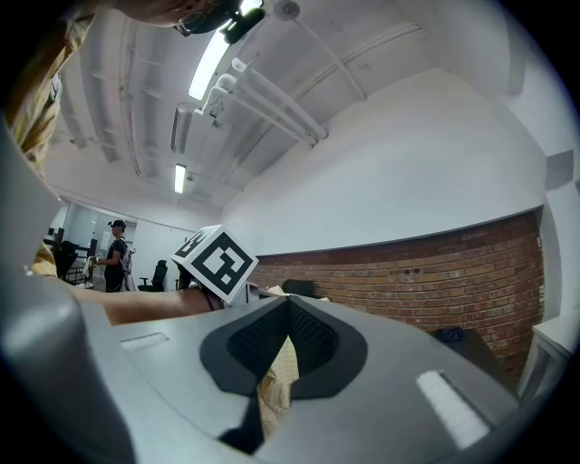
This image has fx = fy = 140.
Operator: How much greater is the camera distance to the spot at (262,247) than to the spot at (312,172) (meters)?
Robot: 0.5 m
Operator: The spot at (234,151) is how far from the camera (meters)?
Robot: 2.3 m
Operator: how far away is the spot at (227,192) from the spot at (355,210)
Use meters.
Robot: 3.4 m
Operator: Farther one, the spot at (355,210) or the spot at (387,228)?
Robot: The spot at (355,210)
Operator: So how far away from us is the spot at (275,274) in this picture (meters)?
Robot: 1.9 m
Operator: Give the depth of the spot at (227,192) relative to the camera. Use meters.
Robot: 3.5 m
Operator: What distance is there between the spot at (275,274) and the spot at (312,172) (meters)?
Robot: 1.5 m
